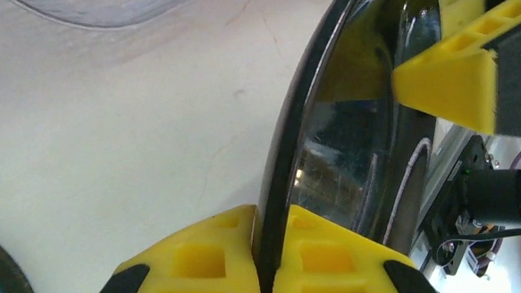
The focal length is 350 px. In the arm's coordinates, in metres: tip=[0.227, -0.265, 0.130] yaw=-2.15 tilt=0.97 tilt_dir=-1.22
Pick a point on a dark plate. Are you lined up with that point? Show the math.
Dark plate: pixel (343, 162)
Where the gripper would land if it went straight down: (121, 211)
Offset right in the picture ≈ 0.052 m
Offset up in the picture ≈ 0.020 m
Picture right, in the arm's axes = (cos(yaw), sin(yaw)) = (cos(-2.15), sin(-2.15)) = (-0.547, -0.837)
Picture up, in the arm's axes = (-sin(yaw), cos(yaw)) = (0.837, -0.547)
Move = offset right × picture right + offset up × picture up = 0.052 × (-0.547, -0.837) + 0.020 × (0.837, -0.547) = (-0.012, -0.054) m
Target = tip + move = (0.227, -0.265) + (-0.012, -0.054) = (0.215, -0.319) m
Distance to move = √((-0.012)² + (-0.054)²) = 0.055 m
Lined up (within 0.02 m)? 0.055 ≥ 0.02, so no
